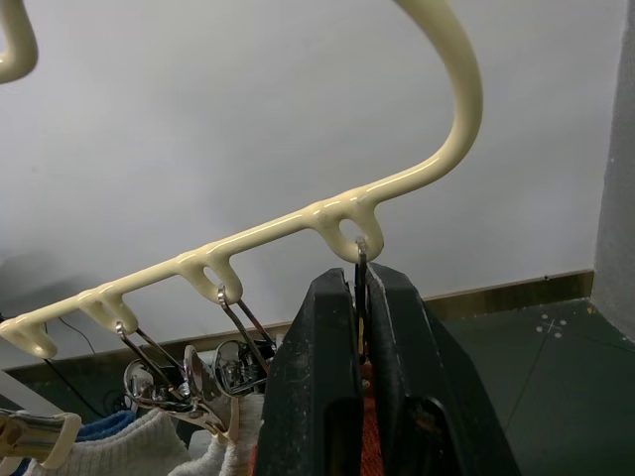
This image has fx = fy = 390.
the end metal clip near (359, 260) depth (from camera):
10 cm.
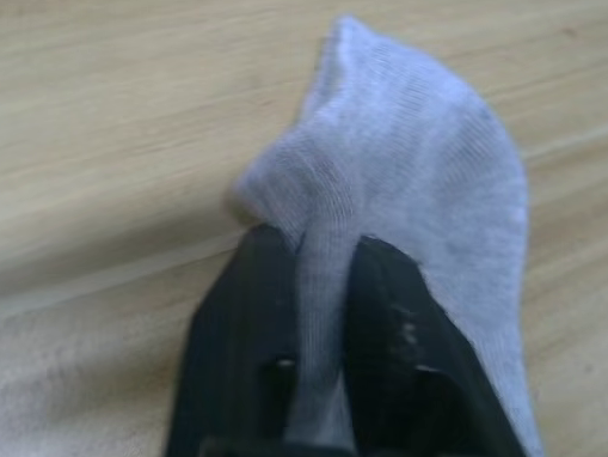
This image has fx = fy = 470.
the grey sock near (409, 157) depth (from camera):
12 cm.
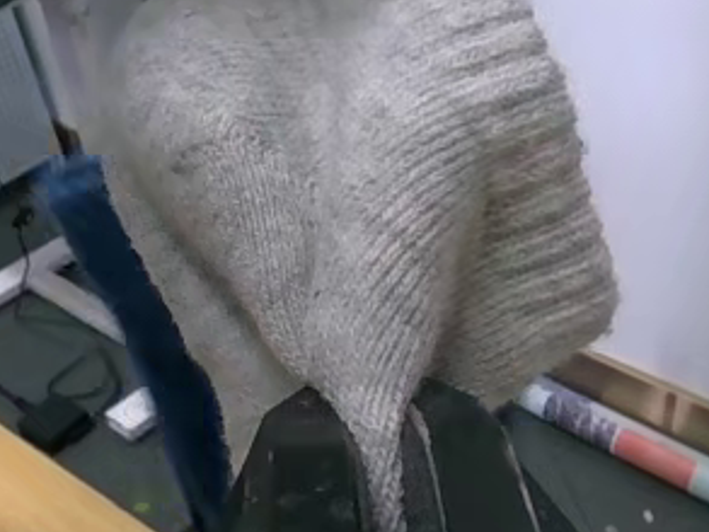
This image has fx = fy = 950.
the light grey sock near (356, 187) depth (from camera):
10 cm.
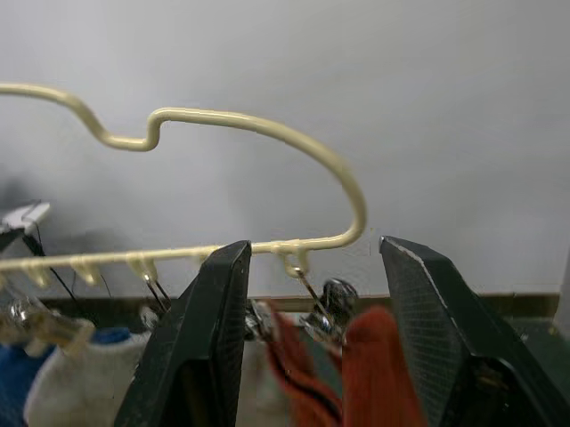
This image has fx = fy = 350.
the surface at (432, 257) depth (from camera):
8 cm.
